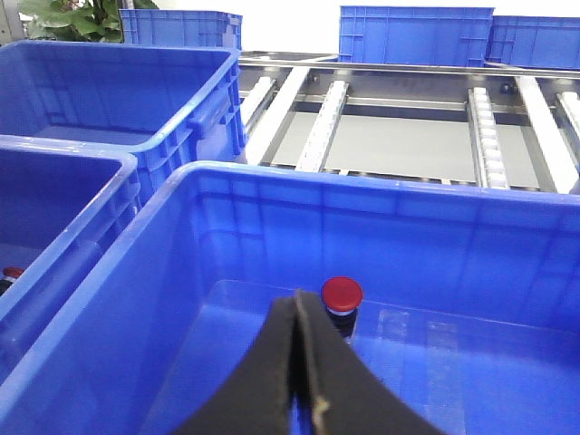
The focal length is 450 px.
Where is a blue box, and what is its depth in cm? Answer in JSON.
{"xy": [146, 26], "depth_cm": 184.5}
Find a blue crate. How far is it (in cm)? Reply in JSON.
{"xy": [381, 33], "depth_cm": 135.9}
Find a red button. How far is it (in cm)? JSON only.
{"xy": [341, 290], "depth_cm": 42.3}
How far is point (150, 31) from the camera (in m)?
1.855
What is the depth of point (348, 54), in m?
1.415
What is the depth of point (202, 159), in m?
0.613
